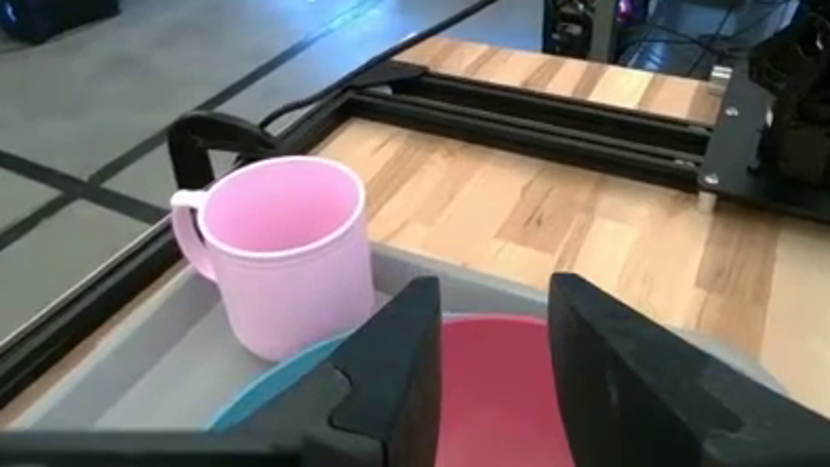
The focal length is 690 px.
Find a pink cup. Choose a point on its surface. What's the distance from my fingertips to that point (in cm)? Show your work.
Where the fingertips would meet: at (501, 306), depth ~ 11.0 cm
Pink cup: at (289, 253), depth ~ 32.4 cm
Forward = object depth - fingertip depth = 32.4 - 11.0 = 21.4 cm
Right of the fingertips ~ -8.0 cm
Down from the fingertips ~ 1.2 cm
Total distance = sqrt(forward**2 + right**2 + down**2) = sqrt(21.4**2 + (-8.0)**2 + 1.2**2) = 22.9 cm
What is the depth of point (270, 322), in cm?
35.4
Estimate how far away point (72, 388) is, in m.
0.354
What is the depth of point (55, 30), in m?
3.170
